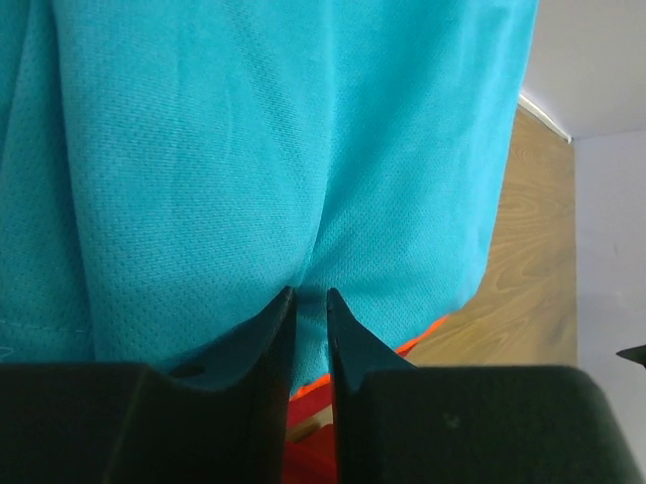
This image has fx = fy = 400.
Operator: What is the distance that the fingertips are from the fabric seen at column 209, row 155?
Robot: roughly 6.7 cm
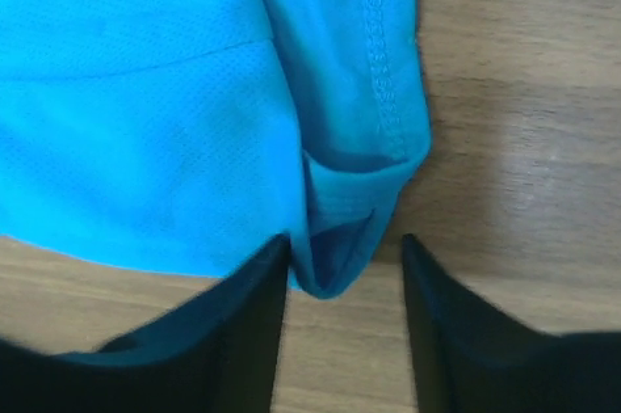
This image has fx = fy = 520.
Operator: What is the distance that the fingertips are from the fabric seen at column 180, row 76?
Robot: roughly 6.4 cm
